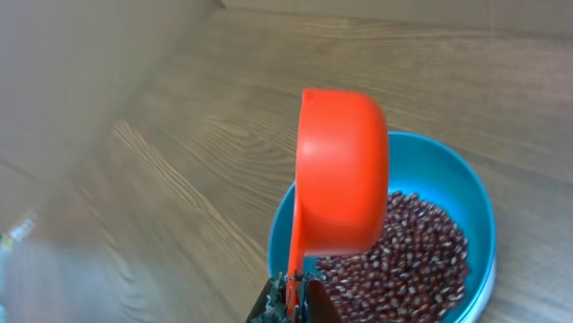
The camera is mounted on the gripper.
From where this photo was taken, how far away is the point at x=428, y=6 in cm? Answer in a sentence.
The distance between the lens and the point at x=428, y=6 is 43.7 cm.
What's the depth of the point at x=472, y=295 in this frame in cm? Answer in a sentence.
The point at x=472, y=295 sits 22.2 cm from the camera.
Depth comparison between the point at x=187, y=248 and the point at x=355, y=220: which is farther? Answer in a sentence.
Given the point at x=187, y=248 and the point at x=355, y=220, the farther one from the lens is the point at x=187, y=248.
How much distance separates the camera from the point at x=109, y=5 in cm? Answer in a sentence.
Looking through the camera, the point at x=109, y=5 is about 77.8 cm away.
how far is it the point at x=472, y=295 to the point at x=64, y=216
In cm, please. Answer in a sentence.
The real-world distance between the point at x=472, y=295 and the point at x=64, y=216 is approximately 80.6 cm.
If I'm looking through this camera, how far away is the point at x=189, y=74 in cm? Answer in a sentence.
The point at x=189, y=74 has a depth from the camera of 78.8 cm.
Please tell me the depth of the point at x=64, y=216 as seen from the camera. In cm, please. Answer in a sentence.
The distance between the lens and the point at x=64, y=216 is 75.4 cm.
